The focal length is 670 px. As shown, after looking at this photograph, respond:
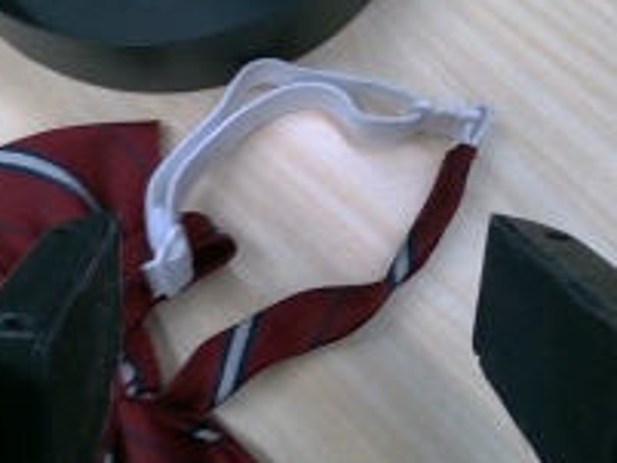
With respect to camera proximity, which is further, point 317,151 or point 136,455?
point 317,151

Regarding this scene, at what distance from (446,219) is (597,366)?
98mm

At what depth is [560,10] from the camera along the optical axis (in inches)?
7.74

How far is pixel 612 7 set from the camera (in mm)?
197

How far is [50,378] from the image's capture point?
67 millimetres

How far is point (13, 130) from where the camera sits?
182 millimetres

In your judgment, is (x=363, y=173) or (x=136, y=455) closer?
(x=136, y=455)

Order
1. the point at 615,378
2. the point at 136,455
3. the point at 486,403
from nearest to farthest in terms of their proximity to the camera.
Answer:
the point at 615,378
the point at 136,455
the point at 486,403

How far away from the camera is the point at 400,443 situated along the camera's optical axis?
169mm

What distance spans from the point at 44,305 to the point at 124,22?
140 millimetres

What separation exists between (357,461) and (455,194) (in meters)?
0.07

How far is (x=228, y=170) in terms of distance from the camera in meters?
0.18

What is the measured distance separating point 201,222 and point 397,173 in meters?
0.06

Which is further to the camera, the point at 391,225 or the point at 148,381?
the point at 391,225

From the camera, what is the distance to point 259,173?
0.18 m

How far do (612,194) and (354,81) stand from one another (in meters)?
0.07

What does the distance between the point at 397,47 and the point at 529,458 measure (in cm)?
11.3

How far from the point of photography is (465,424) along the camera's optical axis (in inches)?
6.71

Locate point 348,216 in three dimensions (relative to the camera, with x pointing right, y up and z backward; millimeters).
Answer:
(10, 4, -181)

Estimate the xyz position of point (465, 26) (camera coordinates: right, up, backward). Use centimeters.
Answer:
(4.4, 5.9, -19.4)

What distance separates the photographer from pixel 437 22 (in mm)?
194

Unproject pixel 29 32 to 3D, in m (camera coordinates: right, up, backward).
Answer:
(-0.072, 0.051, -0.162)

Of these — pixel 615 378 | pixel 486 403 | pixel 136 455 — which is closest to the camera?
pixel 615 378
